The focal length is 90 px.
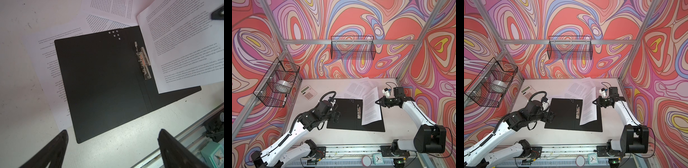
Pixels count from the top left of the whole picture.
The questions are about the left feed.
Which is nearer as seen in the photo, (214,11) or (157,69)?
(214,11)

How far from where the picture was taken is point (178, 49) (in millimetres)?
292

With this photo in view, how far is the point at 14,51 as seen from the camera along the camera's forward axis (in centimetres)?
27.9

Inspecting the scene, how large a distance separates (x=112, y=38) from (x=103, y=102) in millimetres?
215

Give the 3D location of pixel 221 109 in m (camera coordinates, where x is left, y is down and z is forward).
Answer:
(-0.431, 0.095, 0.371)

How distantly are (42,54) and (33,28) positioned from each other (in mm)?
92

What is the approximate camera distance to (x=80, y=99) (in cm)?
28.6

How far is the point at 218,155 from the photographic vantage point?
29.6 cm

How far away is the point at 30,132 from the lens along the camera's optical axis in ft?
0.815

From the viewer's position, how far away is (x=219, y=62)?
0.234m

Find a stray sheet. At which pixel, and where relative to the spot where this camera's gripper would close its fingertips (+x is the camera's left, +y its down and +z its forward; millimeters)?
[47, 58], offset (202, -125, 198)

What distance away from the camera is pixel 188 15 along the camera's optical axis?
265 millimetres

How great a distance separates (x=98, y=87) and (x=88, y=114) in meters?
0.081

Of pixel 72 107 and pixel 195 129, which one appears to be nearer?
pixel 72 107

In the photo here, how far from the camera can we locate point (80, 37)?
325mm

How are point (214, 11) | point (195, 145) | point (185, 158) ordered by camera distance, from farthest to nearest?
point (195, 145)
point (214, 11)
point (185, 158)

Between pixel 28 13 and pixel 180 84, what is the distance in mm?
543

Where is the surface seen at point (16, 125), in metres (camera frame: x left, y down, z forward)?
(0.249, 0.101, 0.246)
